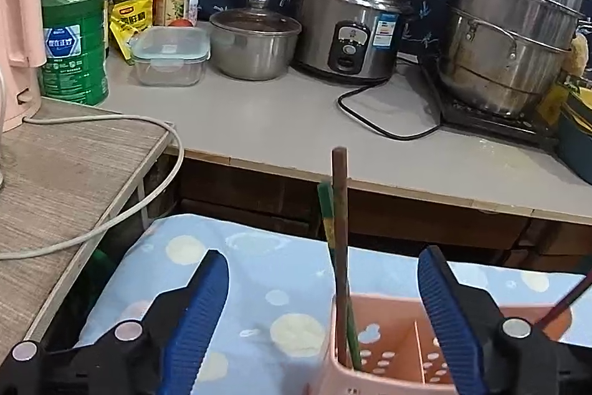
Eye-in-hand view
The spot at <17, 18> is 230 millimeters above the table.
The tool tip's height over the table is 237 millimeters.
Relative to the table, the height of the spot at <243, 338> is 0 millimeters.
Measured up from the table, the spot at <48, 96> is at 74 millimeters.
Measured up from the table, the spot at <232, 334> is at 0 millimeters.
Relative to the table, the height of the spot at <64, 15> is 211 millimeters.
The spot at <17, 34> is 208 millimeters above the table.
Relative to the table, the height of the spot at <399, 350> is 89 millimeters.
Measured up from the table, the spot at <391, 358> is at 77 millimeters.
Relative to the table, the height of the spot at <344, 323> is 132 millimeters.
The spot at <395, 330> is 108 millimeters above the table.
